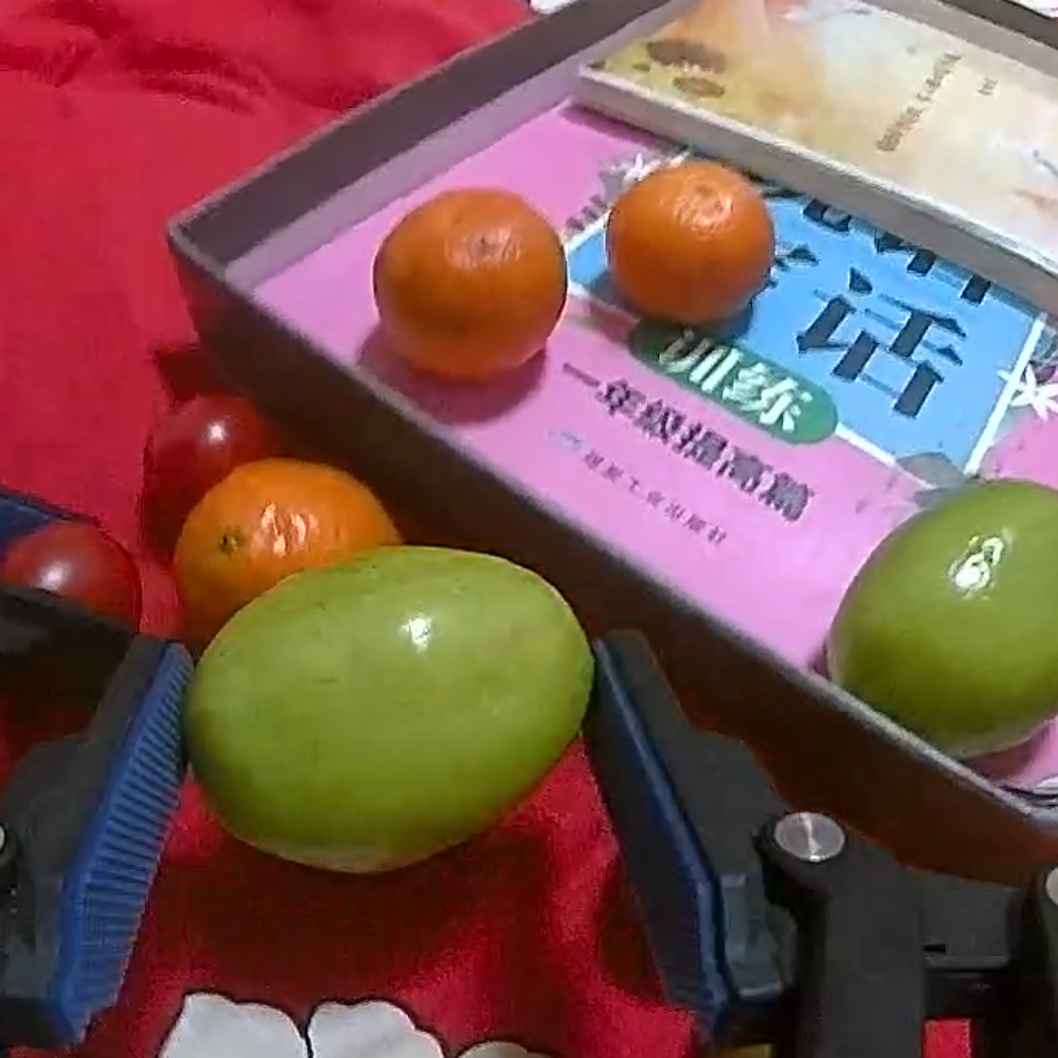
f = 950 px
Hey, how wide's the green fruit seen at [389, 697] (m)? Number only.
0.048
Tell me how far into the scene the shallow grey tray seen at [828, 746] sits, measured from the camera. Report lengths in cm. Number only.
12.4
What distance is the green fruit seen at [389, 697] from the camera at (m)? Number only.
0.098
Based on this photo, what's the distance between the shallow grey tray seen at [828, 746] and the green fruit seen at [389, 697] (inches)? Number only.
2.9
